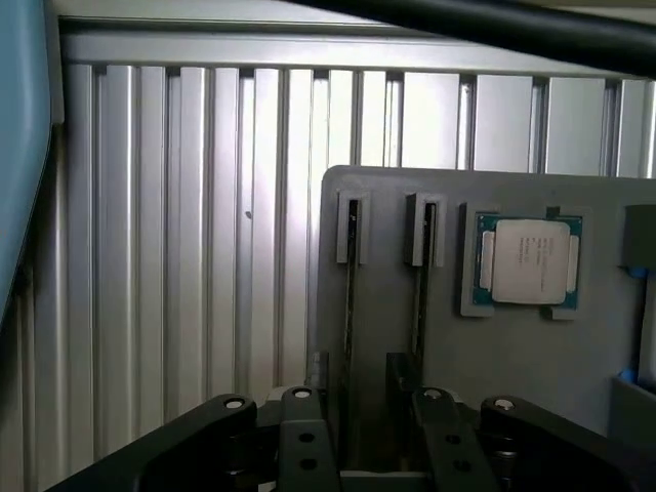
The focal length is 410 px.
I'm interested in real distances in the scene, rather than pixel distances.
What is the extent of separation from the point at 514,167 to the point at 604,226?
56 millimetres

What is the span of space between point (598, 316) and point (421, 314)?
0.10 m

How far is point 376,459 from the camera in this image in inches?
8.61

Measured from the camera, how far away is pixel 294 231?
0.22 meters

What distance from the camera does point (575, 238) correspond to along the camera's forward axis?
7.93 inches

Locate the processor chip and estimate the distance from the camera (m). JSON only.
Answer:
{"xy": [530, 261], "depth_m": 0.201}

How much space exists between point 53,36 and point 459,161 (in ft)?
0.70

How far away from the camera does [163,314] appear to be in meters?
0.23

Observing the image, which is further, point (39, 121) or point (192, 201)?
point (192, 201)

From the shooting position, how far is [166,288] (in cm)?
22.6

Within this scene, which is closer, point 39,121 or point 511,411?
point 511,411

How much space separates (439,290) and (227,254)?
0.12m

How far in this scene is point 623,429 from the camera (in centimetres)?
20.7

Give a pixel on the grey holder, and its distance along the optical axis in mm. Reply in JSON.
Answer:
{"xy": [534, 380], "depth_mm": 217}

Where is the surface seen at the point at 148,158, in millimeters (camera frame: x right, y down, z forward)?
(-99, -51, 222)

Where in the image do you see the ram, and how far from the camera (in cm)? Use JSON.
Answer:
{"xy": [351, 297], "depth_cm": 20.3}

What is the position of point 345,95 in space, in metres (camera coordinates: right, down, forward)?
(0.010, -0.085, 0.220)

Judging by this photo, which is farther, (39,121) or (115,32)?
(115,32)

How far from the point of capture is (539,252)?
0.658ft

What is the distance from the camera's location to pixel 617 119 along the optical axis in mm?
220
